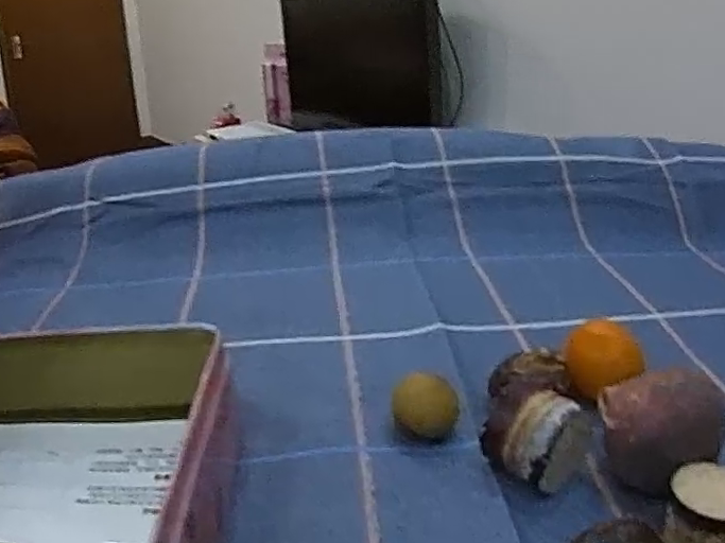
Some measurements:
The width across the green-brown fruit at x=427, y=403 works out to 3 cm.
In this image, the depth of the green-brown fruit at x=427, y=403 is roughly 25 cm.
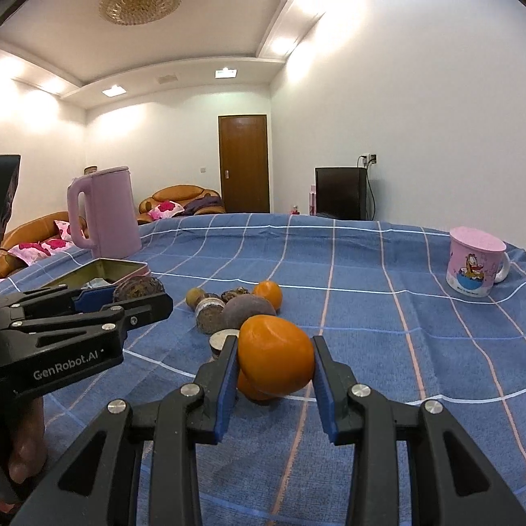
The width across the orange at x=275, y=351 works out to 3 cm.
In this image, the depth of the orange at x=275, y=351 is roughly 10 cm.
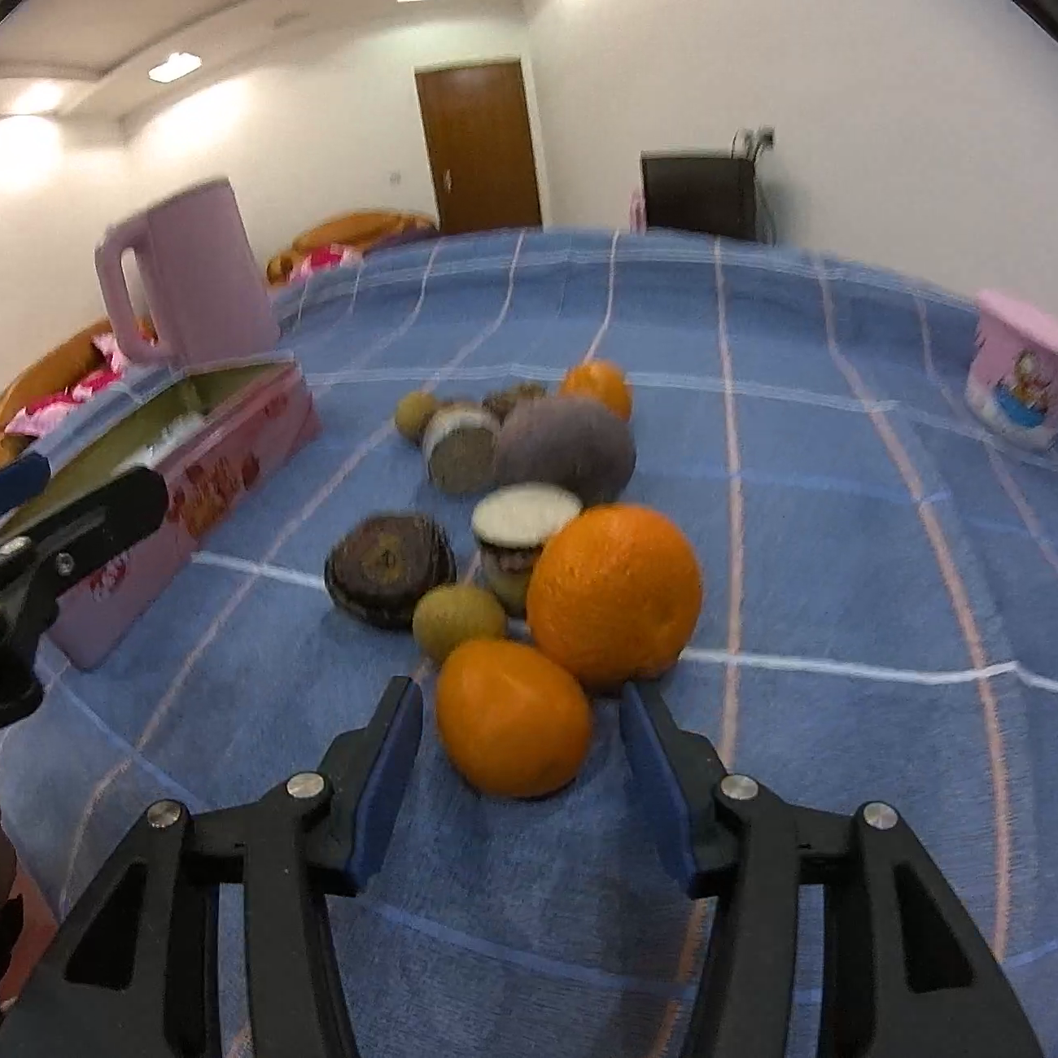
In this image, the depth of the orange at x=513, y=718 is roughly 10 cm.
